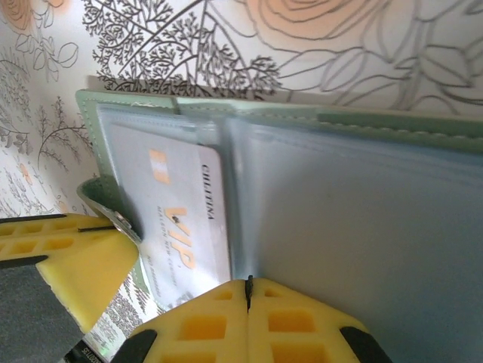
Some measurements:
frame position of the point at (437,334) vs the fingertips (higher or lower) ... lower
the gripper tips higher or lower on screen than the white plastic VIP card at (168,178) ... lower
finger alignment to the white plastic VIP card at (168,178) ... left by 26 mm, up by 32 mm
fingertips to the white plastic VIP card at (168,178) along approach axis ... 19 mm
